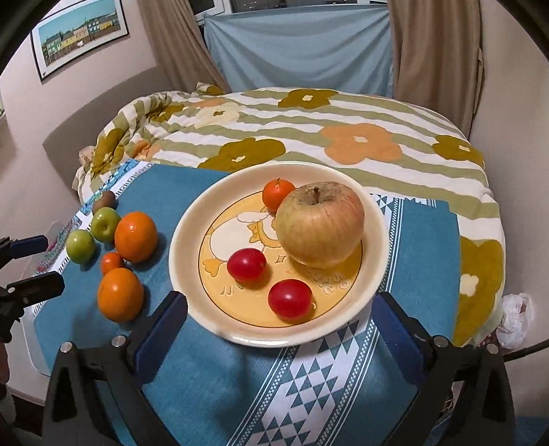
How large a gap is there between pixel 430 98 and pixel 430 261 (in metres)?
1.258

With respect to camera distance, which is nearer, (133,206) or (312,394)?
(312,394)

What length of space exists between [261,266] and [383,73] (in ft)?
4.738

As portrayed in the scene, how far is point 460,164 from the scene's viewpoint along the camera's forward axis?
491mm

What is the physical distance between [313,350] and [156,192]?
33.0 cm

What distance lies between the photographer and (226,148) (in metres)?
0.763

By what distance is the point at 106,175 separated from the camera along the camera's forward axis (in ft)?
2.741

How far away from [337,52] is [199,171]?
1.297 metres

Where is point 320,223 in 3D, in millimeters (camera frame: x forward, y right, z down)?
(145, 31, 0)

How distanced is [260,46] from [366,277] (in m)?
1.616

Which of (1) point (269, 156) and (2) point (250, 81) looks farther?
(2) point (250, 81)

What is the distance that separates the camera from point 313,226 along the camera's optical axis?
0.146m

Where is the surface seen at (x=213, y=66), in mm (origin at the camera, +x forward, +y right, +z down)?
(1315, -468, -1206)

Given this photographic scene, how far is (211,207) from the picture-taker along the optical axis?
0.242 meters

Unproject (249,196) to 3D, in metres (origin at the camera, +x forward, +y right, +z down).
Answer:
(0.261, -0.030, -0.032)

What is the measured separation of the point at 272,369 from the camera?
14.2cm

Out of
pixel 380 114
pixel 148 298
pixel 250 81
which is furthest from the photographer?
pixel 250 81

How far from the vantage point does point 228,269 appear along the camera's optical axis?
18.3 centimetres

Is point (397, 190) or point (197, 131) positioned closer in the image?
point (397, 190)

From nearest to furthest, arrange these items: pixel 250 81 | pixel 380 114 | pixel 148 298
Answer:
pixel 148 298 < pixel 380 114 < pixel 250 81

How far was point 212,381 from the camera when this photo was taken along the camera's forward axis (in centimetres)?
13.9

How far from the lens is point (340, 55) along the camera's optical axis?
102.5 cm

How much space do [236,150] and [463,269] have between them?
753 millimetres
